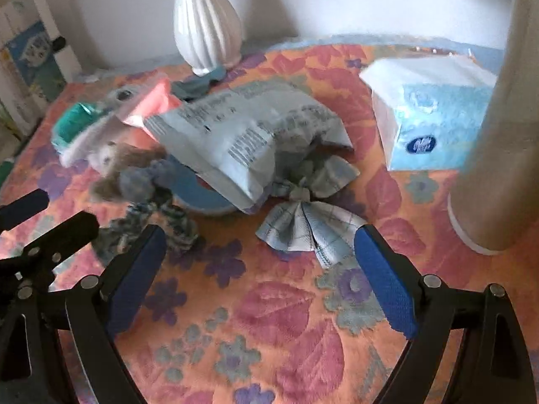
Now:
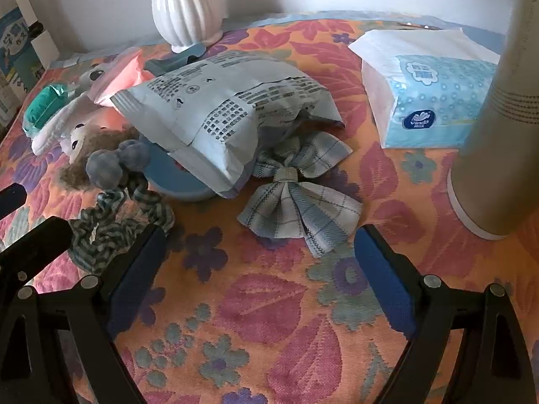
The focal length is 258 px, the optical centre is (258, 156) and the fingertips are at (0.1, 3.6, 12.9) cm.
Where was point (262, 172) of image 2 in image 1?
[278, 192]
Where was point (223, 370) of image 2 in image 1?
[237, 367]
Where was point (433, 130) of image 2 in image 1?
[435, 154]
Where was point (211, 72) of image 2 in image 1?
[234, 102]
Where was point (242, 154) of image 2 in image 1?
[261, 176]
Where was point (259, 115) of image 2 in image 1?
[277, 143]
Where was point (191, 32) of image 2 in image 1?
[212, 56]
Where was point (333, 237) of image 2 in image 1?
[340, 251]
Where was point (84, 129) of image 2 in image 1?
[116, 147]
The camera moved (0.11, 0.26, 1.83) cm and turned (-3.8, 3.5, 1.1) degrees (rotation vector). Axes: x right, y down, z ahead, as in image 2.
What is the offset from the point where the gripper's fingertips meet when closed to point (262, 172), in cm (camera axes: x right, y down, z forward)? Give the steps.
In image 1: (278, 192)
Lens distortion: small
Corrected for the turn = (278, 192) rotated by (3.8, -3.5, -1.1) degrees = (263, 174)
Disparity in y = 174 - 172 = 2 px, too small to triangulate
Estimated depth ~ 15.3 cm
Right of the camera = (x - centre x) * depth / focal length = (262 - 258) * 15.3 / 258 = 0.2 cm
Down from the camera = (y - centre y) * depth / focal length = (172 - 156) * 15.3 / 258 = 0.9 cm
From the fingertips = (right, down, depth) - fingertips = (0.2, 0.9, 15.3) - (0.1, 3.6, 12.9) = (0.1, -2.7, 2.4) cm
If I closed now, would that point be between the fingertips? no
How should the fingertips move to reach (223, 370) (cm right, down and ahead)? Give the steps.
In image 1: (237, 367)
Lens distortion: noticeable, but triangulation still works here
Corrected for the turn = (237, 367) rotated by (3.8, -3.5, -1.1) degrees = (226, 342)
Disparity in y = 342 - 370 = -28 px
Pixels from centre = 342 - 156 = 186 px
Depth = (focal length * move down - pixels from centre * move ahead) / disparity = (258 * 0.26 - 186 * 1.83) / (-28) = (67.08 - 340.38) / (-28) = -273.3 / (-28) = 9.8 cm
Right of the camera ~ -1.8 cm
Down from the camera ~ 11.0 cm
From the fingertips = (right, down, depth) - fingertips = (-1.8, 11.0, 9.8) - (0.1, 3.6, 12.9) = (-1.9, 7.4, -3.1) cm
If I closed now, would that point be between the fingertips? no
